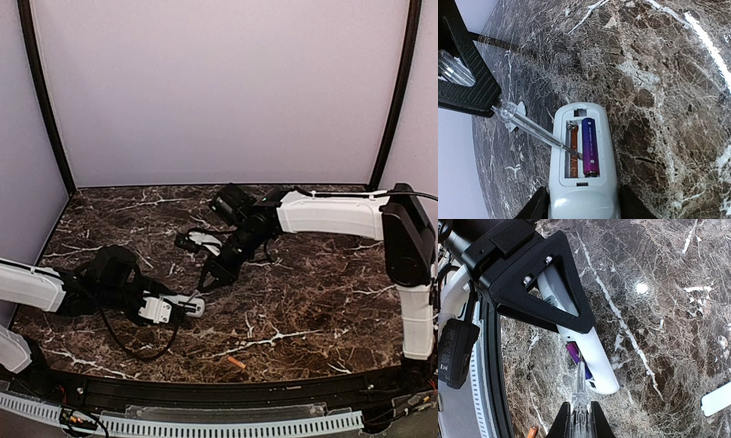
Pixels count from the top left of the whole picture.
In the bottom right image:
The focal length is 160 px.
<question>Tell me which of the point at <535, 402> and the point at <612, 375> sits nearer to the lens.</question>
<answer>the point at <612, 375></answer>
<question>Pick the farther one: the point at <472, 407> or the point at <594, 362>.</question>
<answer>the point at <472, 407></answer>
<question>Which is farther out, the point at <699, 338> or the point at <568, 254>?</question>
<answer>the point at <699, 338></answer>
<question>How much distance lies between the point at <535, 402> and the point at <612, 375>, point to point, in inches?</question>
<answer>5.4 inches</answer>
